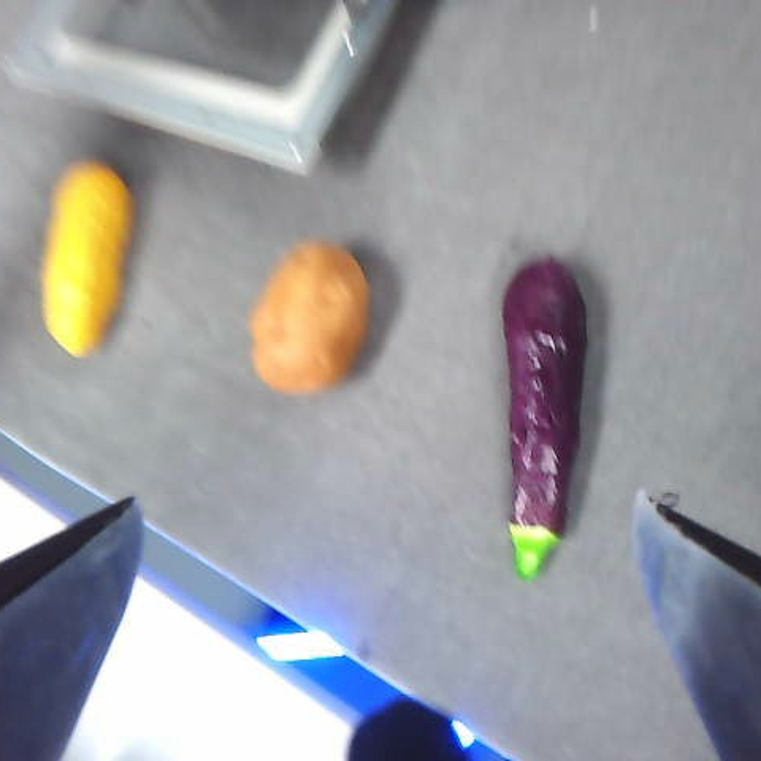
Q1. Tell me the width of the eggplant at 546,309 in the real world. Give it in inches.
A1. around 1.4in

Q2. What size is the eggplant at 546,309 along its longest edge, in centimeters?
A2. around 15.2cm

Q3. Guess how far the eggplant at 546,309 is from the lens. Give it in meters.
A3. around 0.368m

